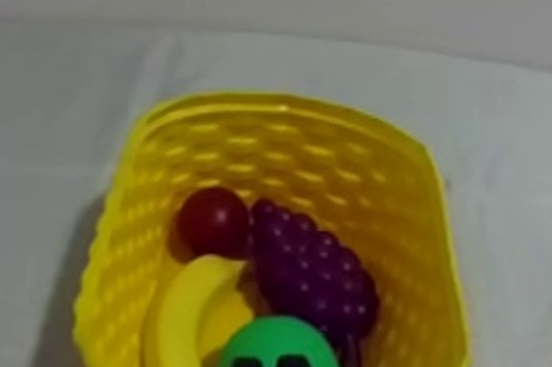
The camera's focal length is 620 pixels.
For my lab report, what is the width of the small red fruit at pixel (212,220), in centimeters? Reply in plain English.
Side to side, the width of the small red fruit at pixel (212,220) is about 5.1 centimeters.

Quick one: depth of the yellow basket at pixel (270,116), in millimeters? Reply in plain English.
The range from the camera to the yellow basket at pixel (270,116) is 411 millimeters.

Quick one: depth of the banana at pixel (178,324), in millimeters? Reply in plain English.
The distance from the camera to the banana at pixel (178,324) is 368 millimeters.

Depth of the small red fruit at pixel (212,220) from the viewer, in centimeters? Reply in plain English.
Seen from the camera, the small red fruit at pixel (212,220) lies at a depth of 41.8 centimeters.

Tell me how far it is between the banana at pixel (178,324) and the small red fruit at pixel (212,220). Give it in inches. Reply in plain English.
Measured in 3D, the distance from the banana at pixel (178,324) to the small red fruit at pixel (212,220) is 3.2 inches.

